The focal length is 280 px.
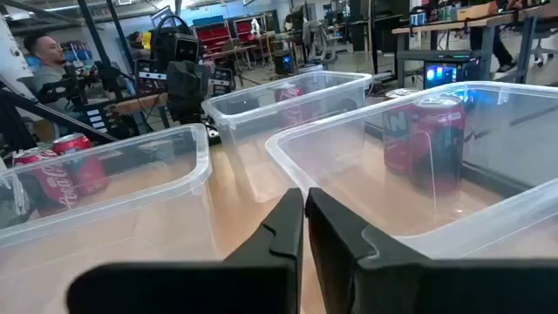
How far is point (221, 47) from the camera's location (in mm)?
4795

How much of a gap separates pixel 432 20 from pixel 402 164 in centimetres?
355.2

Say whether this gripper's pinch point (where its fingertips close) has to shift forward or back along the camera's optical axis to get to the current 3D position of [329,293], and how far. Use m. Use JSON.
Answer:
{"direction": "back", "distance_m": 0.025}

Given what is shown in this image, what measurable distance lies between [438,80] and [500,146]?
10.120 feet

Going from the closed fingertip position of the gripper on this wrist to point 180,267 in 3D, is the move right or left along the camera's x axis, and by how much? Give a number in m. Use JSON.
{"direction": "left", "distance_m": 0.022}

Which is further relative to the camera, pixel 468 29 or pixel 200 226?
pixel 468 29

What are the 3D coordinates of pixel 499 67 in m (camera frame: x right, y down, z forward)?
(2.607, -1.047, 3.293)

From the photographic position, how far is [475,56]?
2.723m

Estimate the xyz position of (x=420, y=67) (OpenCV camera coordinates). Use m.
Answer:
(1.753, -1.089, 3.439)

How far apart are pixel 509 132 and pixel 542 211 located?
0.686ft

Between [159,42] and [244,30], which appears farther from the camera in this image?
[244,30]

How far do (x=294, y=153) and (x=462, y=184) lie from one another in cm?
26.6

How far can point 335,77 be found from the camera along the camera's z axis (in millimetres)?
539

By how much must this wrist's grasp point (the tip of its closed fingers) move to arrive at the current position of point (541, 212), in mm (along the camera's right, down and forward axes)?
(111, 7, 20)

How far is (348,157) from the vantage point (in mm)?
305

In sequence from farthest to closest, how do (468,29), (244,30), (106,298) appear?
(244,30), (468,29), (106,298)

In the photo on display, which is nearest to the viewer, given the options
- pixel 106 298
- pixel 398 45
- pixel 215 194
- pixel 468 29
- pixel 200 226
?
pixel 106 298

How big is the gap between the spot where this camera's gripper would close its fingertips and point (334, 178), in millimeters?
208

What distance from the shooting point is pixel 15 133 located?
62.6 centimetres

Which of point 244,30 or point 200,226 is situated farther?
point 244,30

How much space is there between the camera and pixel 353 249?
65 mm

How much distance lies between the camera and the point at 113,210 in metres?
0.195

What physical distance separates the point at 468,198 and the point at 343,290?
1.228ft

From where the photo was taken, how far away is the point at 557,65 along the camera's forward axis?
3.344 meters

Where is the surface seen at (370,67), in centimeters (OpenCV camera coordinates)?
(139.2, -133.5, 423.0)

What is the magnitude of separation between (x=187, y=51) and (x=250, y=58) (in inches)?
180.97

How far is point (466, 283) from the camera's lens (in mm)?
35
